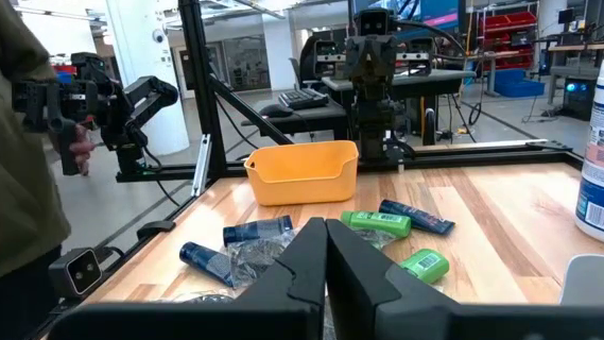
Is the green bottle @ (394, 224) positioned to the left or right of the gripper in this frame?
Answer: Right
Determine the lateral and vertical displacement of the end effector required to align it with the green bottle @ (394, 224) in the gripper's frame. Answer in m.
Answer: Right: 0.125 meters and down: 0.170 meters
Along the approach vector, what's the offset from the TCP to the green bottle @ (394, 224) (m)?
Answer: Around 0.321 meters
